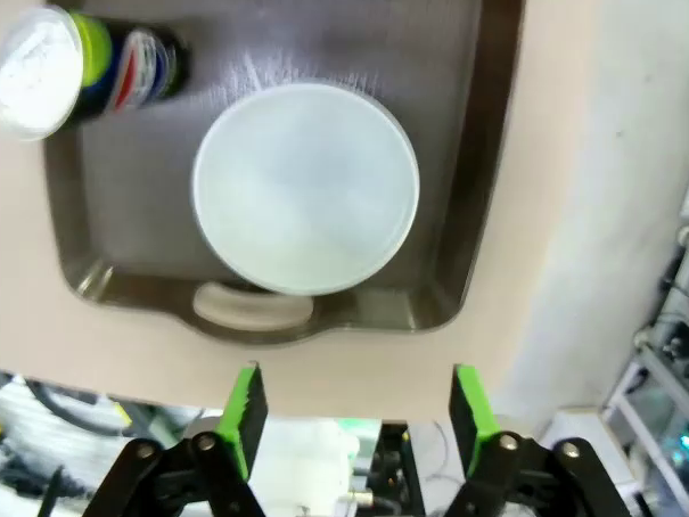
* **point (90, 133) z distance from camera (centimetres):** 23.1
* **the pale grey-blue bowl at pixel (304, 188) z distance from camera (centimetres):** 25.2
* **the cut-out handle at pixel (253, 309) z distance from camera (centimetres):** 28.9
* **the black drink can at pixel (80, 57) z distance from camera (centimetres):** 10.9
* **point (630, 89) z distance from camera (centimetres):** 108.4
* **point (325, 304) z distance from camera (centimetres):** 28.4
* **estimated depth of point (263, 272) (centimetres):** 22.4
